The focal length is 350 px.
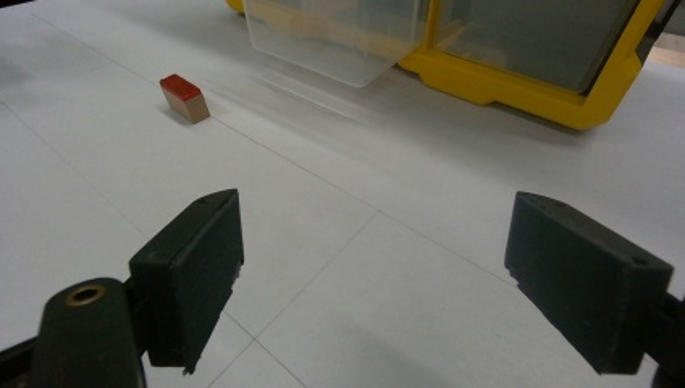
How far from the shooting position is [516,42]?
0.784 ft

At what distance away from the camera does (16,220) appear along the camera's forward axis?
0.199m

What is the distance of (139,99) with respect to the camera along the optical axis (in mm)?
286

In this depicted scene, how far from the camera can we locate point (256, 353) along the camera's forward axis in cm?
14.8

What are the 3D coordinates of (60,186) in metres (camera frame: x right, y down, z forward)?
(-0.175, -0.004, 0.217)

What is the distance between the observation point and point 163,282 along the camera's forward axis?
6.4 centimetres

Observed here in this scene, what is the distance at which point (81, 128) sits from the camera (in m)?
0.259

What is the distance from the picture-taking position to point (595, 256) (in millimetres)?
69

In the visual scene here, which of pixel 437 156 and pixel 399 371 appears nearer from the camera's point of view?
pixel 399 371

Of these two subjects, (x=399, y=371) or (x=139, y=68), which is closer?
(x=399, y=371)

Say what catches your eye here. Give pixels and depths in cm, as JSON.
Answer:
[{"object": "block", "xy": [184, 97], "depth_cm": 24.5}]

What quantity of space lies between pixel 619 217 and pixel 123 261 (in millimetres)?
271

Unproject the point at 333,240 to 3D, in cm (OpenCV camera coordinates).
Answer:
(-0.4, 2.5, 18.8)

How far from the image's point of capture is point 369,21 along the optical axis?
0.211m

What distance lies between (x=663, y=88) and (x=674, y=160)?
103mm

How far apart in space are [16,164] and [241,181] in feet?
0.505

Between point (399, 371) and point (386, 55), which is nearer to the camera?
point (399, 371)

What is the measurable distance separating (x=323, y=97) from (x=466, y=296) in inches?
7.36
